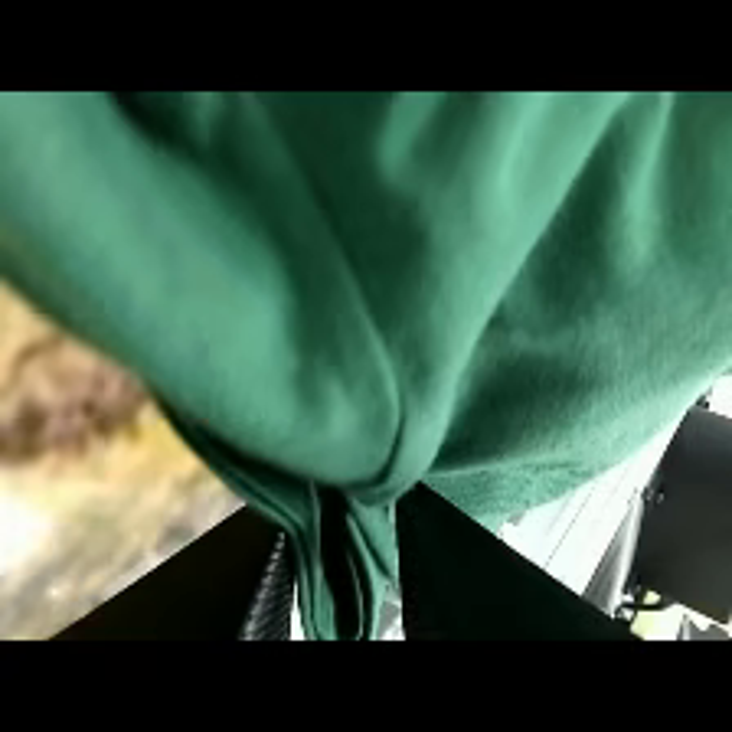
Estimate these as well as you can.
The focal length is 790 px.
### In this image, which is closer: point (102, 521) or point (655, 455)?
Point (102, 521).

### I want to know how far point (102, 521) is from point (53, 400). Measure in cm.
2.5 cm.

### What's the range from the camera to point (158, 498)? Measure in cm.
12.9 cm.

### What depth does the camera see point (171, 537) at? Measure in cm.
13.6 cm.

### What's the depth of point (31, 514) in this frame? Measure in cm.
11.0 cm.

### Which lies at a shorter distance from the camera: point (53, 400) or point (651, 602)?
Point (53, 400).

